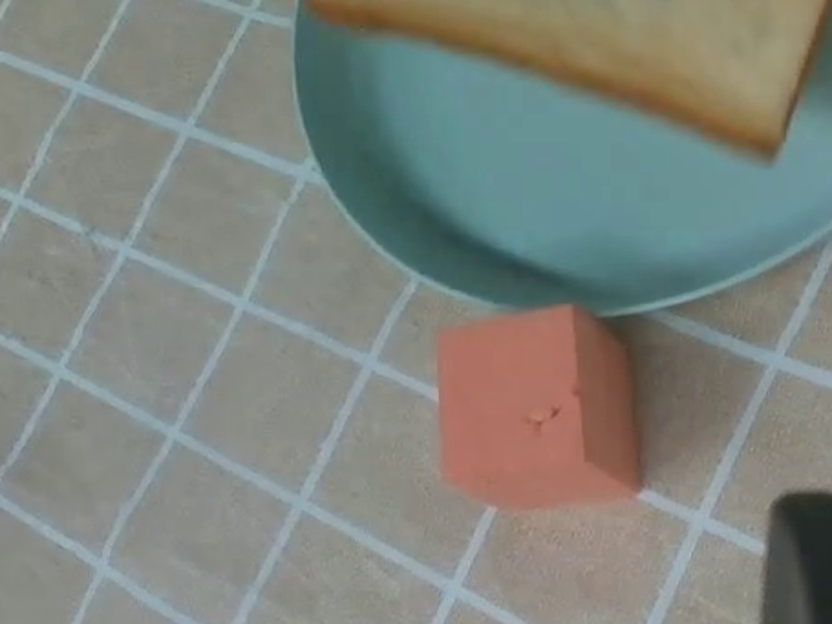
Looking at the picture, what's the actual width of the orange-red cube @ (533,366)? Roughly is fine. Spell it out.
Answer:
forty-four millimetres
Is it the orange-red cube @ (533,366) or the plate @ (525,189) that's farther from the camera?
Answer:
the plate
